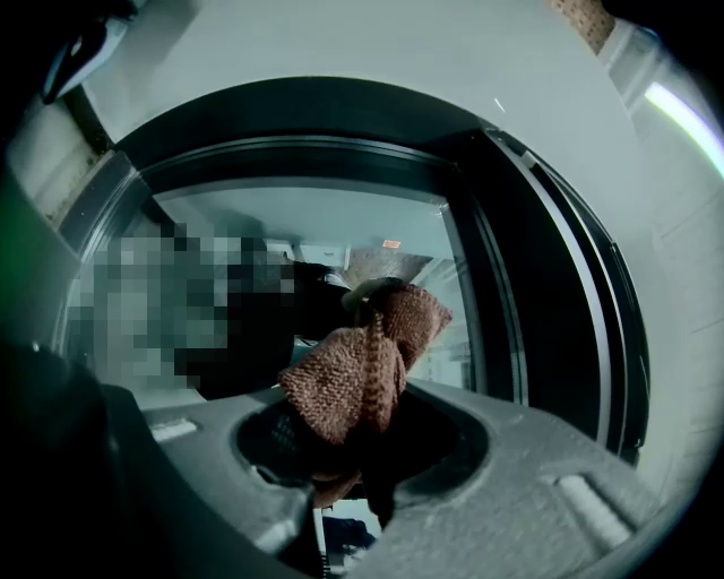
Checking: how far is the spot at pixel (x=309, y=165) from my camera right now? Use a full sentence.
The depth of the spot at pixel (x=309, y=165) is 291 mm.
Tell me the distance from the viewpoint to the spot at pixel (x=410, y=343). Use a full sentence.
From where the picture was taken, the spot at pixel (x=410, y=343) is about 75 mm away.
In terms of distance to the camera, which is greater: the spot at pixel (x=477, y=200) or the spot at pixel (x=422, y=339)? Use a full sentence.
Given the spot at pixel (x=477, y=200) and the spot at pixel (x=422, y=339), the farther one from the lens is the spot at pixel (x=477, y=200).
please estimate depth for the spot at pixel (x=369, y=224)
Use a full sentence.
The z-distance from the camera to the spot at pixel (x=369, y=224) is 479 mm.
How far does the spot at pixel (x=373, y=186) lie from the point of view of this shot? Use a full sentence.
From the viewpoint of this photo, the spot at pixel (x=373, y=186) is 344 mm away.
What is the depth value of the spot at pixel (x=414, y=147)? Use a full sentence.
The z-distance from the camera to the spot at pixel (x=414, y=147) is 256 mm.
